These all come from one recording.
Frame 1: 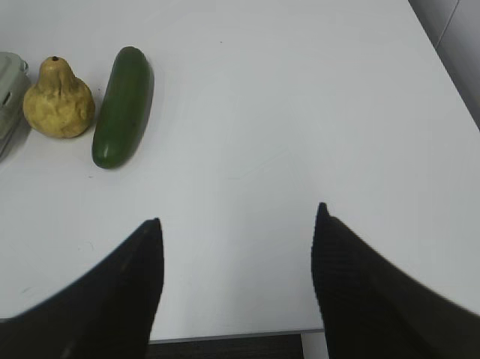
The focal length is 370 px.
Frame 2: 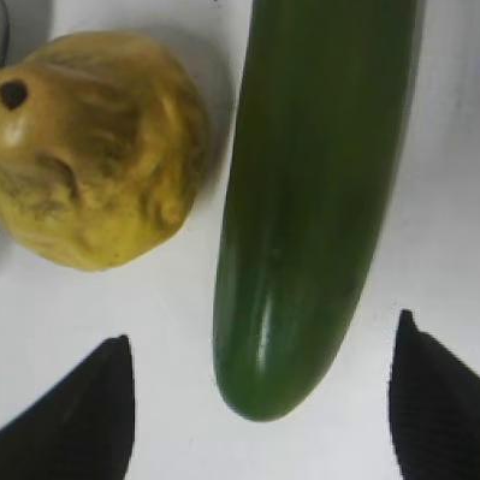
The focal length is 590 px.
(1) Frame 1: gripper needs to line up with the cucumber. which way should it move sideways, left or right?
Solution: Left
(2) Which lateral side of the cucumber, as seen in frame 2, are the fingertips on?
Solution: Left
